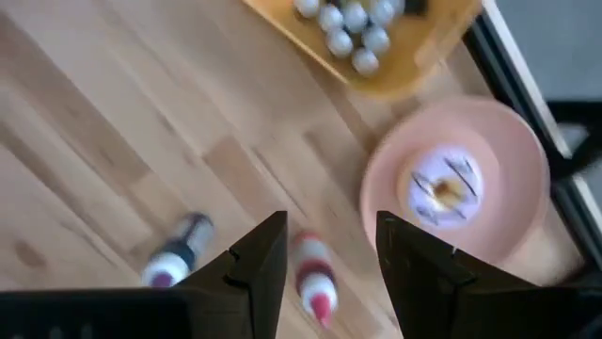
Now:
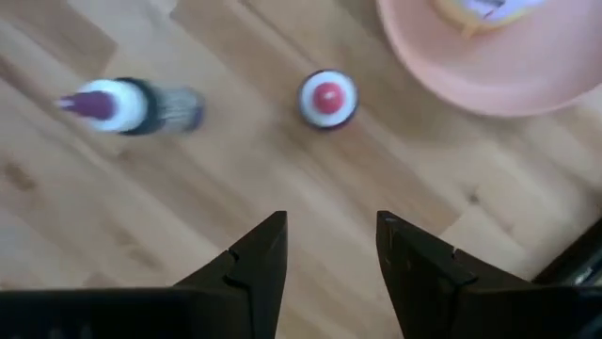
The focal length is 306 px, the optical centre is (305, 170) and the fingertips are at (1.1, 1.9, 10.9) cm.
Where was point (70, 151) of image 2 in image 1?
[85, 242]
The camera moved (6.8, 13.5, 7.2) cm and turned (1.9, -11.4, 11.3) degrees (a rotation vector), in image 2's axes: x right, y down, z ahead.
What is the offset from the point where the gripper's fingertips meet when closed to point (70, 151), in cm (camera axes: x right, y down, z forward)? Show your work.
Match in image 1: (85, 242)
Lens distortion: small
Corrected for the turn = (85, 242) rotated by (-1.9, 11.4, -11.3) degrees = (182, 277)
Parallax in y = 277 - 151 = 126 px
Pixels from centre = 277 - 170 = 107 px
Depth = (focal length · move down - pixels from centre · move ahead) / parallax = (306 · 13.5 - 107 · 7.2) / 126 = (4131 - 770.4) / 126 = 3360.6 / 126 = 26.7 cm
Right of the camera ≈ -20.9 cm
Down from the camera ≈ -1.7 cm
From the fingertips = (right, down, depth) - fingertips = (-20.9, -1.7, 26.7) - (1.1, 1.9, 10.9) = (-22.0, -3.6, 15.8) cm
Would closing now pinch that exact spot? no
